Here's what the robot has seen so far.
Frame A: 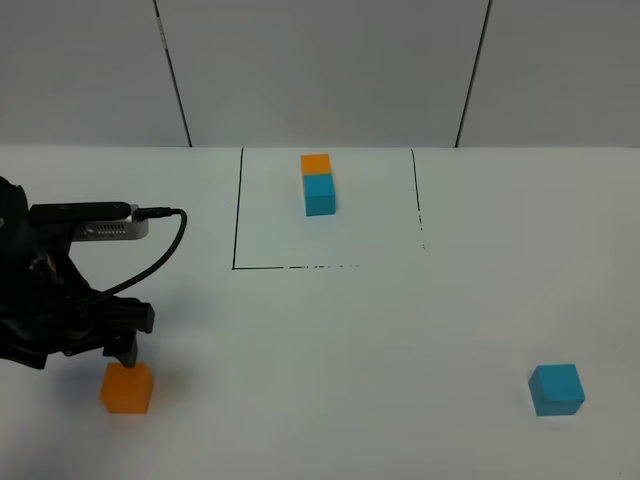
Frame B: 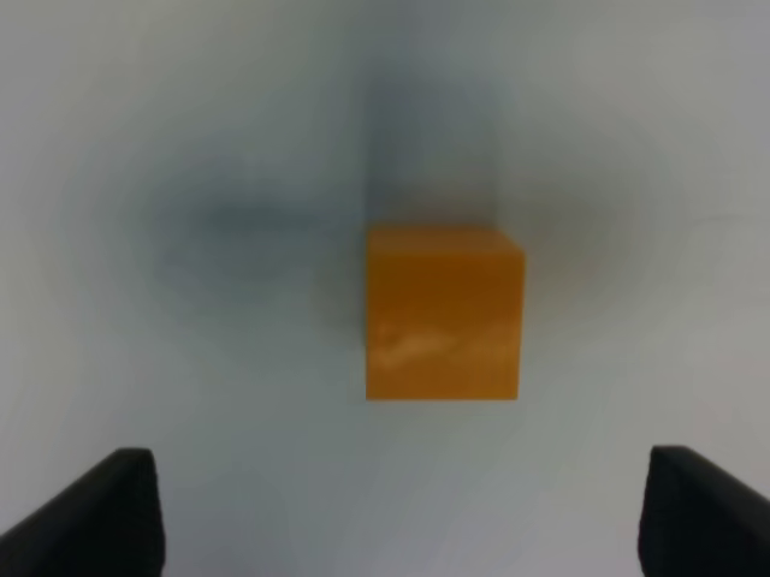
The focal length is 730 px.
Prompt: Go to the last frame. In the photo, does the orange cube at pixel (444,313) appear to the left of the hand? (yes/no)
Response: No

